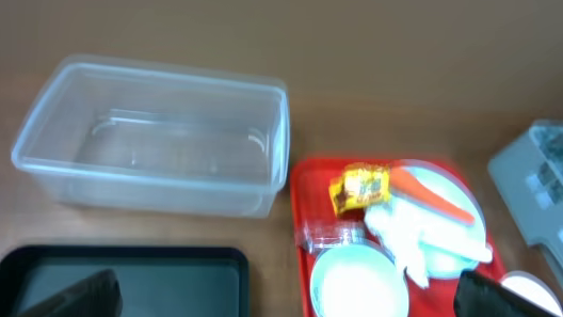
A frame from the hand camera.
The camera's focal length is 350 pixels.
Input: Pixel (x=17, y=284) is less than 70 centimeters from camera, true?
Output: Yes
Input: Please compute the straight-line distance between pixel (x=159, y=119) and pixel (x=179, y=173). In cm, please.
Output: Estimated: 10.9 centimeters.
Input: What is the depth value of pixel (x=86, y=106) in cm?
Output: Estimated at 53.1 centimeters.
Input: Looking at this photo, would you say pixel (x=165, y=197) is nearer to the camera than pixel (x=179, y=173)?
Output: Yes
